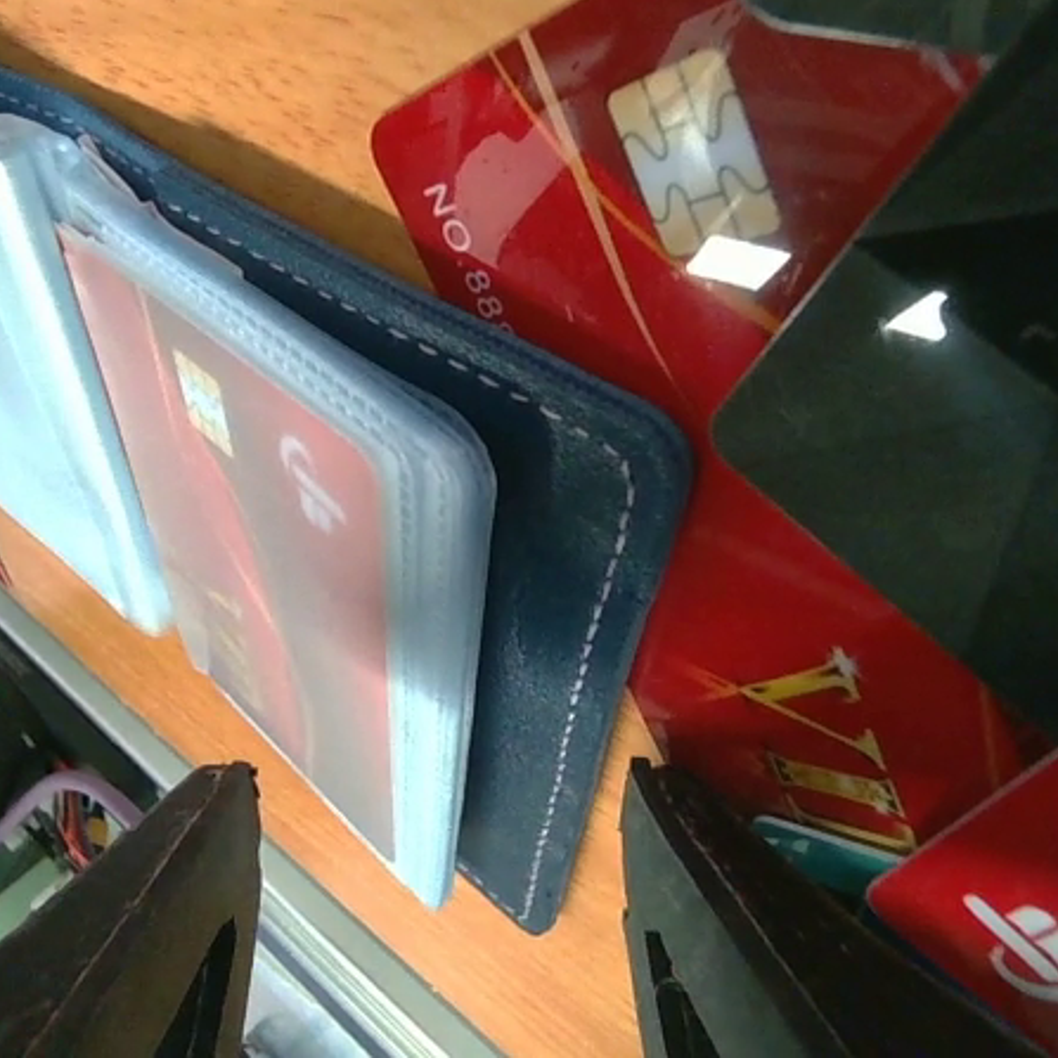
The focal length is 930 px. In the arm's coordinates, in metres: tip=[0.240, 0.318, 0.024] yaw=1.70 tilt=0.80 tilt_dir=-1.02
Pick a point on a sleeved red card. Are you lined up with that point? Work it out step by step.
Sleeved red card: at (278, 562)
Going straight down, the gripper lands at: (518, 737)
Gap right in the image ≈ -0.032 m
Gap up in the image ≈ 0.010 m
Image right, in the arm's axes = (cos(yaw), sin(yaw)) = (cos(1.70), sin(1.70)) = (-0.129, 0.992)
Image up, in the arm's axes = (-sin(yaw), cos(yaw)) = (-0.992, -0.129)
Move = gap right · image right + gap up · image up = -0.032 · (-0.129, 0.992) + 0.010 · (-0.992, -0.129) = (-0.006, -0.033) m
Goal = tip + move = (0.240, 0.318) + (-0.006, -0.033) = (0.234, 0.285) m
Distance to move = √((-0.006)² + (-0.033)²) = 0.034 m
Lined up (within 0.02 m)? 0.034 ≥ 0.02, so no
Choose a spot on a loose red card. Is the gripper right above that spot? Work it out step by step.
Loose red card: at (562, 230)
Going straight down, the gripper lands at: (518, 737)
Gap right in the image ≈ -0.003 m
Gap up in the image ≈ 0.058 m
Image right, in the arm's axes = (cos(yaw), sin(yaw)) = (cos(1.70), sin(1.70)) = (-0.129, 0.992)
Image up, in the arm's axes = (-sin(yaw), cos(yaw)) = (-0.992, -0.129)
Move = gap right · image right + gap up · image up = -0.003 · (-0.129, 0.992) + 0.058 · (-0.992, -0.129) = (-0.057, -0.010) m
Goal = tip + move = (0.240, 0.318) + (-0.057, -0.010) = (0.183, 0.308) m
Distance to move = √((-0.057)² + (-0.010)²) = 0.058 m
Lined up (within 0.02 m)? 0.058 ≥ 0.02, so no
